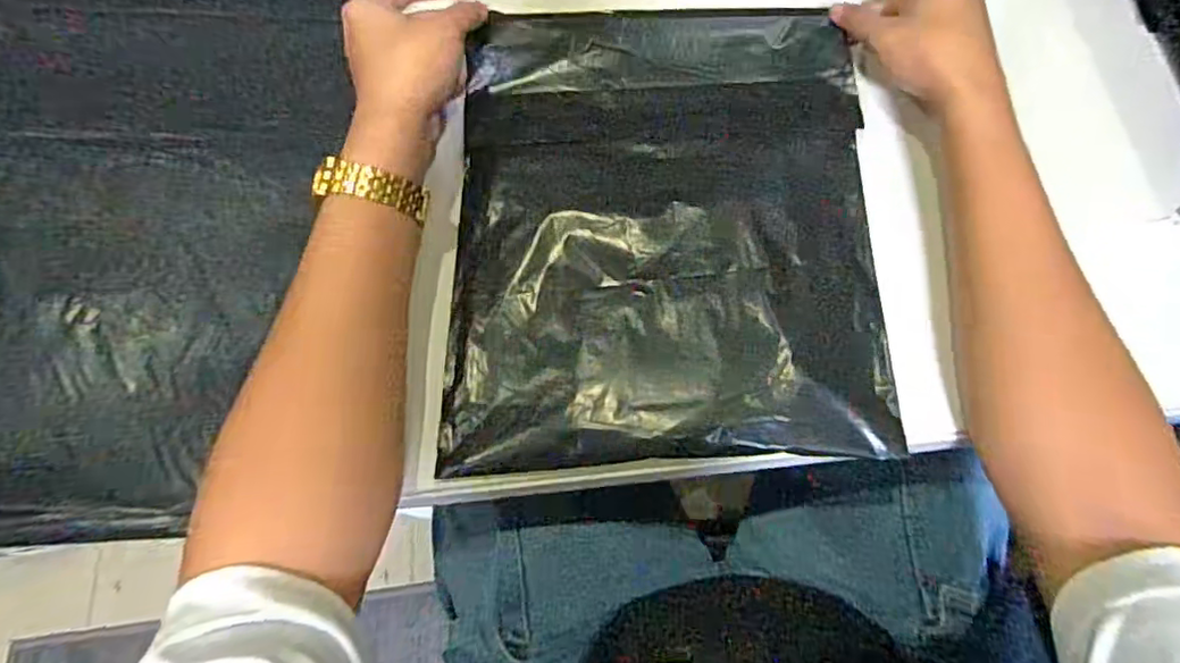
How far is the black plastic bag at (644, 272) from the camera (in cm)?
43.3
